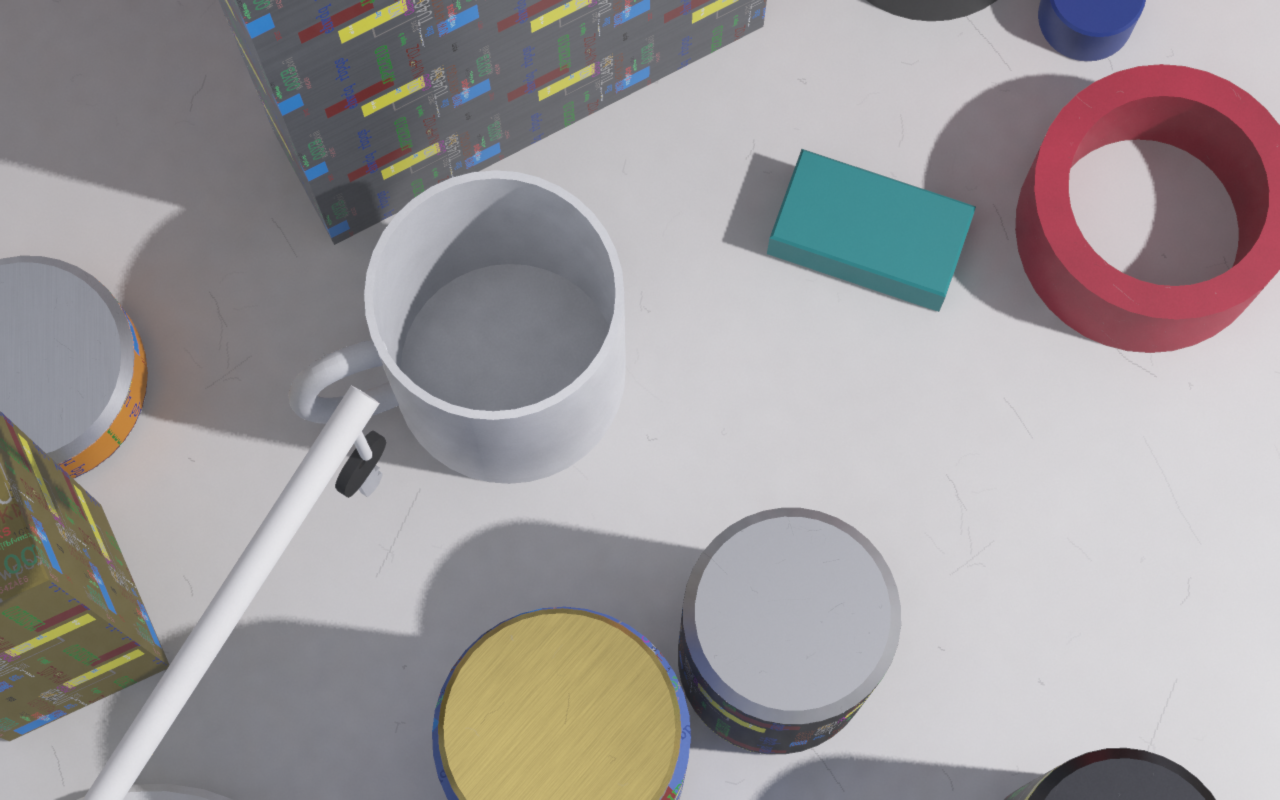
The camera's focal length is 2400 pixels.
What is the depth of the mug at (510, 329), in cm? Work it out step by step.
Real span ~ 10.2 cm
Opposite edges: (366, 279), (625, 369)
Apparent span = sqrt((625 - 366)**2 + (369 - 279)**2) = 274 px
Distance = focal length * real span / apparent span = 2400 * 10.2 / 274 = 89.3 cm
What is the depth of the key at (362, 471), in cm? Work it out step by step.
Real span ~ 2.1 cm
Opposite edges: (347, 497), (383, 437)
Apparent span = sqrt((383 - 347)**2 + (497 - 437)**2) = 70 px
Distance = focal length * real span / apparent span = 2400 * 2.1 / 70 = 72.0 cm
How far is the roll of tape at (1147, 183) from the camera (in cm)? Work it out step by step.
Real span ~ 11.0 cm
Opposite edges: (1147, 65), (1147, 352)
Apparent span = 352 - 65 = 287 px
Distance = focal length * real span / apparent span = 2400 * 11.0 / 287 = 92.0 cm
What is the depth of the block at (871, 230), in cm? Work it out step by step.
Real span ~ 7.1 cm
Opposite edges: (783, 200), (957, 259)
Apparent span = sqrt((957 - 783)**2 + (259 - 200)**2) = 184 px
Distance = focal length * real span / apparent span = 2400 * 7.1 / 184 = 92.6 cm
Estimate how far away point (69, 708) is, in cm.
89.9
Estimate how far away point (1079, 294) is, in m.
0.910
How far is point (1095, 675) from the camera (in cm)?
91.3
